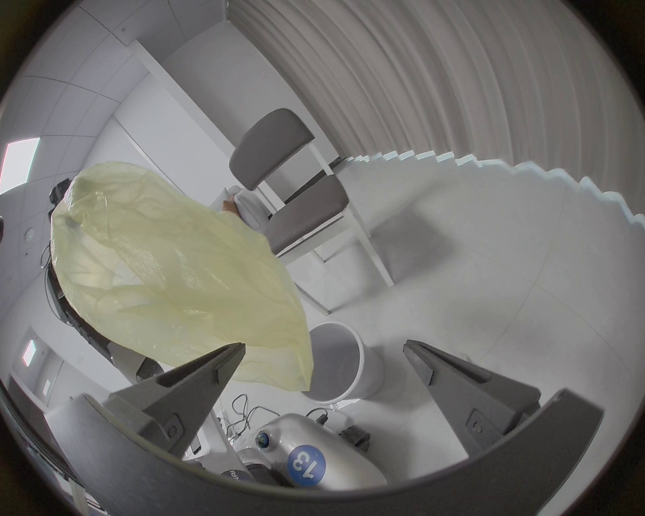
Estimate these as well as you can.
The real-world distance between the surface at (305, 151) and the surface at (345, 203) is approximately 86.8 in.
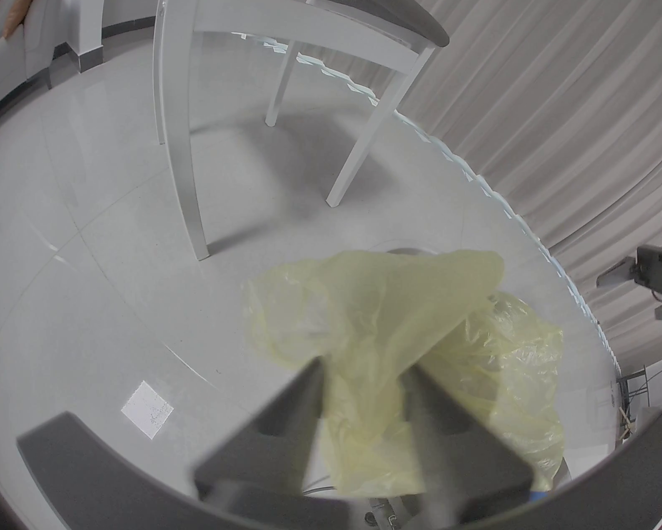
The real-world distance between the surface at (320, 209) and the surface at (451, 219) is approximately 21.5 in.
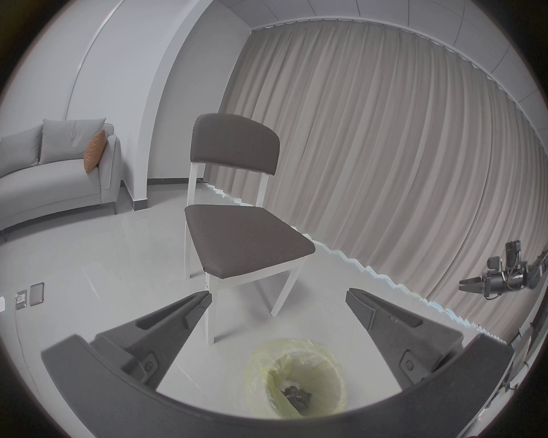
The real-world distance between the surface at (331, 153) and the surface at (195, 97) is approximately 77.4 in.
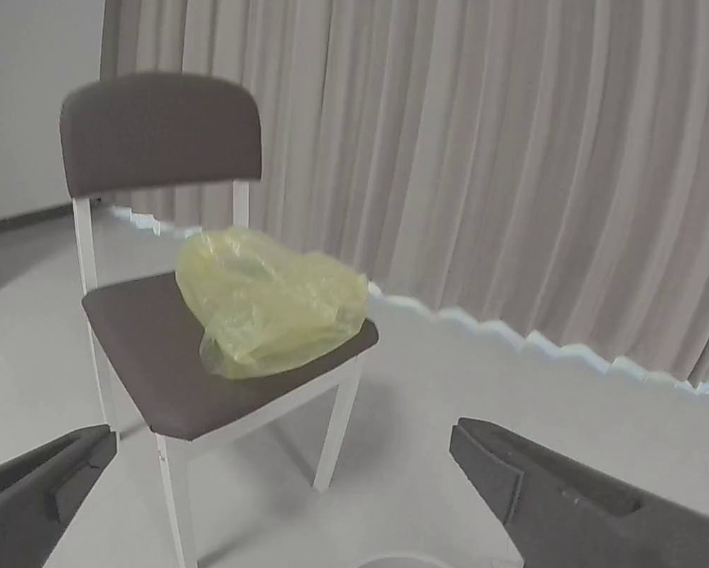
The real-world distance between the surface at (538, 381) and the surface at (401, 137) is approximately 42.4 in.
